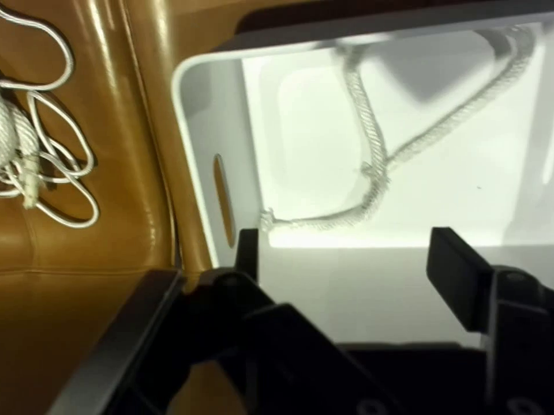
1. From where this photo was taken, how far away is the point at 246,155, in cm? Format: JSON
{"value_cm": 44.7}
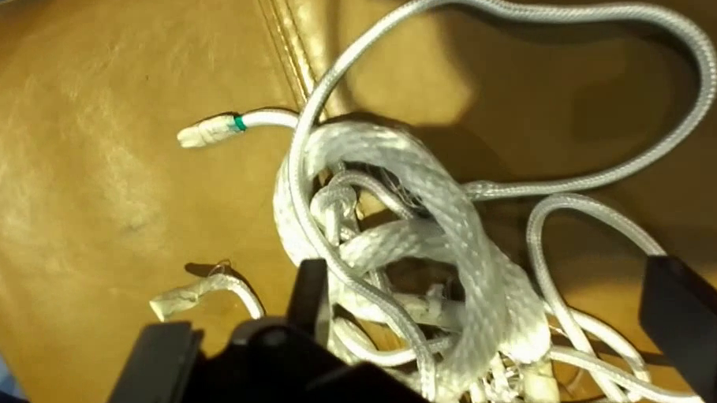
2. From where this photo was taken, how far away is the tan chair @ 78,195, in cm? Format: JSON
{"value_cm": 29.9}
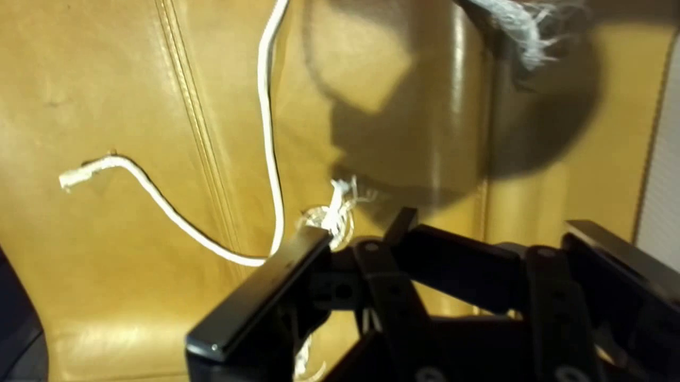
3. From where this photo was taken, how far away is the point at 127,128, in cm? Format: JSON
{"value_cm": 31.3}
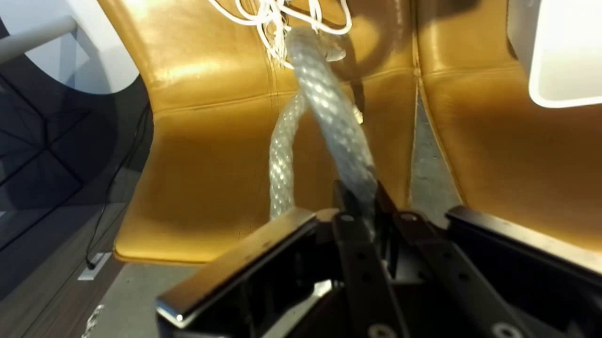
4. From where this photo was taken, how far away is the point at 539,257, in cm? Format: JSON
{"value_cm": 10.0}
